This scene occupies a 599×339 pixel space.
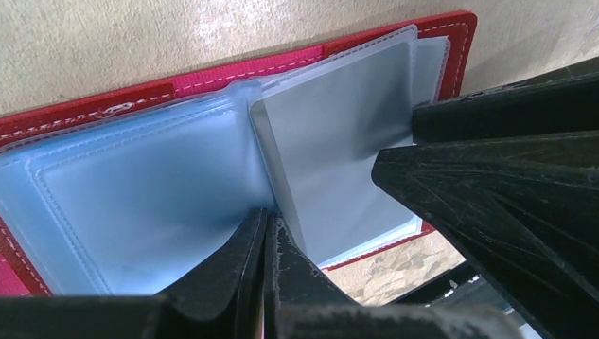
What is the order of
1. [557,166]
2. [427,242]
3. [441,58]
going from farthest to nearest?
[427,242] → [441,58] → [557,166]

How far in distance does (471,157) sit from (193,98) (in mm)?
77

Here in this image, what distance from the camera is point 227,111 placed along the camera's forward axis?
11.7 cm

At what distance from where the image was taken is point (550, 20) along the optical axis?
6.12 inches

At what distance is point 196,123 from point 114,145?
22 millimetres

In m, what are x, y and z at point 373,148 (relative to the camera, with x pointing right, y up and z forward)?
(0.027, 0.008, 0.148)

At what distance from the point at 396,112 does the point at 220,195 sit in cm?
6.7

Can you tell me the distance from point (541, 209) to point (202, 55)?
0.095m

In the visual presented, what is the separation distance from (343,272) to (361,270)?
0.034 feet

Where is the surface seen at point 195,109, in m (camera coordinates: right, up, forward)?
(-0.029, 0.017, 0.112)

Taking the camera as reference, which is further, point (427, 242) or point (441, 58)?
point (427, 242)

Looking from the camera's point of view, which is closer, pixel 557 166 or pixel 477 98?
pixel 557 166

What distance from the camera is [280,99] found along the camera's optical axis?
0.121 m

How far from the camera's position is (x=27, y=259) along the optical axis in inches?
4.50

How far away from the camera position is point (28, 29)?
0.287ft

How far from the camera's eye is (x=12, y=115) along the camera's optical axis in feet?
0.317

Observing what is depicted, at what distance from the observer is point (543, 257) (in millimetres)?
109

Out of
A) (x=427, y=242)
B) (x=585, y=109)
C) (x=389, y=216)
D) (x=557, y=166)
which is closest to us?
(x=557, y=166)

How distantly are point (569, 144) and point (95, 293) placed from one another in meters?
0.139

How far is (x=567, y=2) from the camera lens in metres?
0.153

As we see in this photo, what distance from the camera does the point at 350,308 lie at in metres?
0.034

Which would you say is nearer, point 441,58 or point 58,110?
point 58,110

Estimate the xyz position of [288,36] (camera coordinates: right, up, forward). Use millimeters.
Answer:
(-3, 38, 115)
